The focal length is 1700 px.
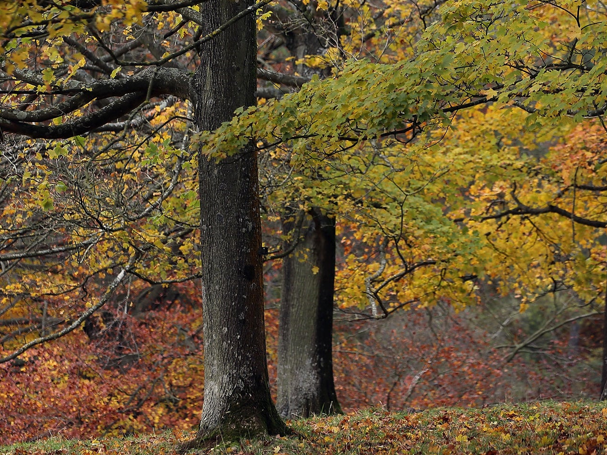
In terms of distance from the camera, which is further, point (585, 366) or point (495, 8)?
point (585, 366)

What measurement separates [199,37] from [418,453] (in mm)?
5162

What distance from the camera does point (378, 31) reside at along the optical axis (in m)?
25.0

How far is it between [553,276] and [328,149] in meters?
18.8

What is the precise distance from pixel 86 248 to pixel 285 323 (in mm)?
6786

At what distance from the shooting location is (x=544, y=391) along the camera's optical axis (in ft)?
164

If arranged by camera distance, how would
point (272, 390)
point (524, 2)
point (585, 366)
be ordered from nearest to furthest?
point (524, 2) < point (272, 390) < point (585, 366)

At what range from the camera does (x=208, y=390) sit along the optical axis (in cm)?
1638

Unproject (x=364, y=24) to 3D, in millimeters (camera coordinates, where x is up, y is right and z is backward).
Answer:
(2832, 844, -23570)

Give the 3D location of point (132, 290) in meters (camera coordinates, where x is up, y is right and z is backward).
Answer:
(-1.54, -4.18, -41.44)

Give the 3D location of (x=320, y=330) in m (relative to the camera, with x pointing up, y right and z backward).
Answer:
(-1.61, 0.27, -26.69)

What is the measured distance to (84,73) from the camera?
2251 centimetres

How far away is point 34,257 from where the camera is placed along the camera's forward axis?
21.3m

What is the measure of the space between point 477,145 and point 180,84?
1372 centimetres

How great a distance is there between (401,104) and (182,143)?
6.54 meters

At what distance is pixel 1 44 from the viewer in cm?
1054

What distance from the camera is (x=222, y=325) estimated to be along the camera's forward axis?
638 inches

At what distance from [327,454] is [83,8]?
4368 mm

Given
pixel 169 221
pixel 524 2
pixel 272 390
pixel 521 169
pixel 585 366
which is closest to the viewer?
pixel 524 2

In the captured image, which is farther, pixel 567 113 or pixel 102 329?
pixel 102 329

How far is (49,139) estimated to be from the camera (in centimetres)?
1763

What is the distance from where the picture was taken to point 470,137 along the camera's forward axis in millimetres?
30997
